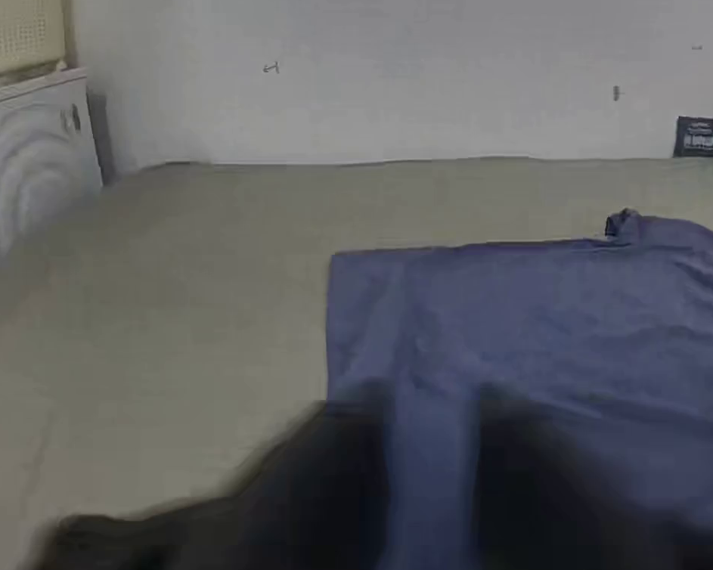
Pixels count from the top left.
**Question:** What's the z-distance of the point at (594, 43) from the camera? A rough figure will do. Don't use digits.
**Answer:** Ninety-one centimetres.

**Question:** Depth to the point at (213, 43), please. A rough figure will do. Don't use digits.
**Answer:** One hundred eight centimetres.

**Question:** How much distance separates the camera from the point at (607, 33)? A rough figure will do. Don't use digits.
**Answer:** Eighty-eight centimetres.

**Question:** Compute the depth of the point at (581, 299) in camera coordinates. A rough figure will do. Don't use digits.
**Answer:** Forty-seven centimetres.

